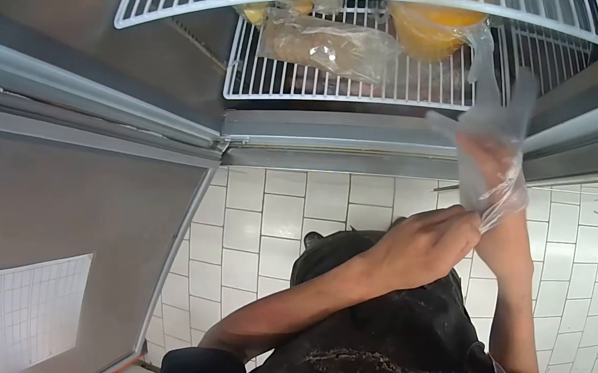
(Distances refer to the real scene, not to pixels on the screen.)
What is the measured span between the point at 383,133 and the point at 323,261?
0.263 metres

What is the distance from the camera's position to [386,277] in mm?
310

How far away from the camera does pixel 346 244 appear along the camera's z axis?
0.516 m

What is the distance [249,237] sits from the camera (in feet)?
4.785

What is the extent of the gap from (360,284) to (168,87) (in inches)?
15.06

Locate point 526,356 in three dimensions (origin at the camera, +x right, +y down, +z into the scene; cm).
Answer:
(28.2, 22.1, 28.4)

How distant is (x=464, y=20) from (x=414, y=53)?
0.146m

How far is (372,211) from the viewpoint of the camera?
1.343 m

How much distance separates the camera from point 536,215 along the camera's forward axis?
1.144 metres

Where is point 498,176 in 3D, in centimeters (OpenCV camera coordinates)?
(18.8, -1.1, 25.9)

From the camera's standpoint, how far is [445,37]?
353 millimetres

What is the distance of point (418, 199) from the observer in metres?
1.301

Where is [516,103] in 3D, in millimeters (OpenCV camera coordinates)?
(212, -86, 254)

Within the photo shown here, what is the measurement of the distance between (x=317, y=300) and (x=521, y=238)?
237mm

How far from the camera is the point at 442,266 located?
26.1 cm

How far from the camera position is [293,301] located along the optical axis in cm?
36.0
